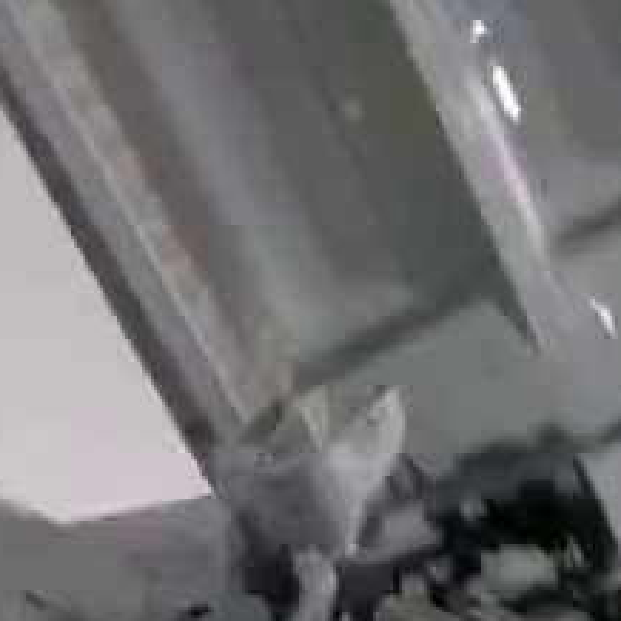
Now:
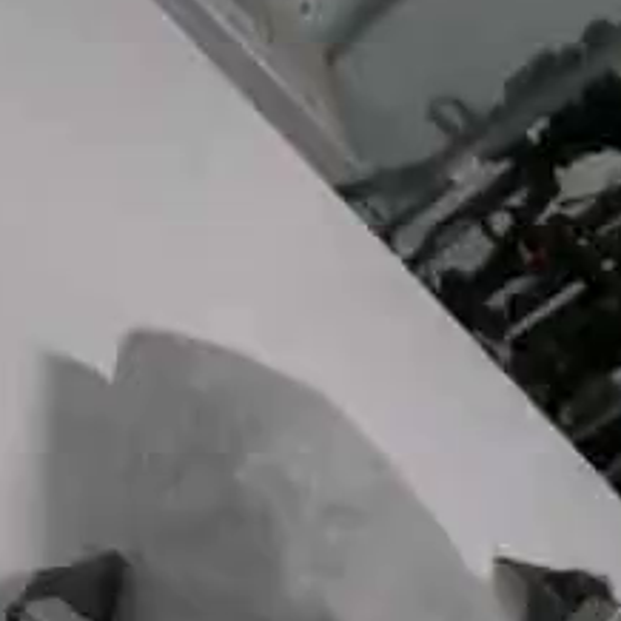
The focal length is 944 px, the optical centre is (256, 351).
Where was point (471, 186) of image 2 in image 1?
[409, 541]
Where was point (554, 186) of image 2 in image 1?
[476, 566]
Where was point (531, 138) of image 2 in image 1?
[465, 514]
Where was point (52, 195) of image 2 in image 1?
out of view
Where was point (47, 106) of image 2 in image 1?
out of view
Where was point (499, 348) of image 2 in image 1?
out of view
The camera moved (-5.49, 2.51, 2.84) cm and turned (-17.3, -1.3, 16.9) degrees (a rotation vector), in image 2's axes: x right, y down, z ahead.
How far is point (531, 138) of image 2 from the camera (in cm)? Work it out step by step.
Match in image 1: (465, 514)
Lens distortion: small
With the camera's turn undone = (465, 514) rotated by (17.3, 1.3, -16.9) degrees = (485, 159)
Shift in x = 485 - 531 = -46 px
Pixels from centre = 485 - 256 = 229 px
Depth = (focal length * move right - pixels from centre * move ahead) / shift = (944 * (-5.49) - 229 * 2.84) / (-46) = (-5182.56 - 650.36) / (-46) = -5832.92 / (-46) = 126.8 cm
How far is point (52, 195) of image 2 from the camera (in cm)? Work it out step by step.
Match in image 1: out of view, so can't triangulate
Depth by eye: about 32.9 cm
